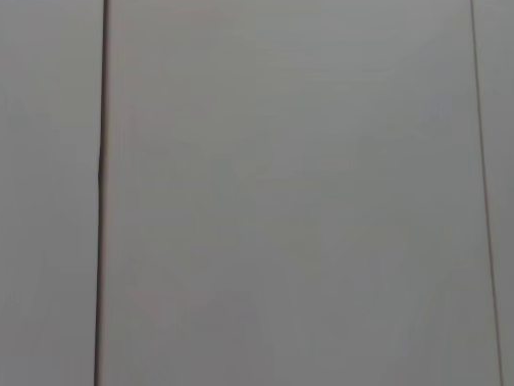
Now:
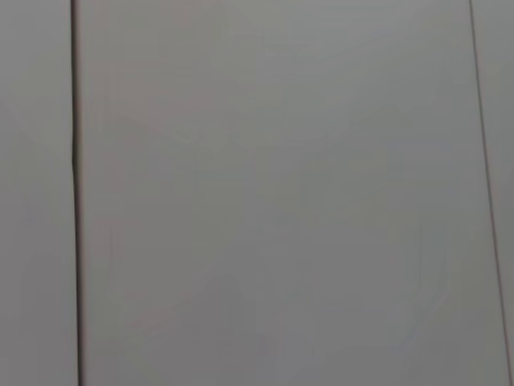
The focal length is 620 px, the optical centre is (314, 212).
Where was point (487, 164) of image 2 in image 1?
[487, 191]
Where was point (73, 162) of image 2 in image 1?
[100, 176]
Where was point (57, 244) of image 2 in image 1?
[83, 250]
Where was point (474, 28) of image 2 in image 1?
[477, 62]
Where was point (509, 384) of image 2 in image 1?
out of view
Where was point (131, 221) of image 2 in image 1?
[149, 231]
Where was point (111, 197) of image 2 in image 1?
[133, 209]
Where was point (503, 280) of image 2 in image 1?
[499, 302]
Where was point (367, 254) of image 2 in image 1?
[368, 271]
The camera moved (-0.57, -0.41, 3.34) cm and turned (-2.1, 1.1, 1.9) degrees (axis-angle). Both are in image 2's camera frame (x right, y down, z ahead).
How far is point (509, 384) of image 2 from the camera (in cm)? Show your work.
In image 1: out of view, so can't triangulate
Depth: about 58.2 cm
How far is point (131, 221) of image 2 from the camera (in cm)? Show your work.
In image 1: (149, 231)
Lens distortion: small
Without the rotation = (149, 231) rotated by (2.1, -1.1, -1.9) degrees = (137, 214)
Shift in y = 214 - 221 = -7 px, too small to triangulate
Depth: about 38.6 cm
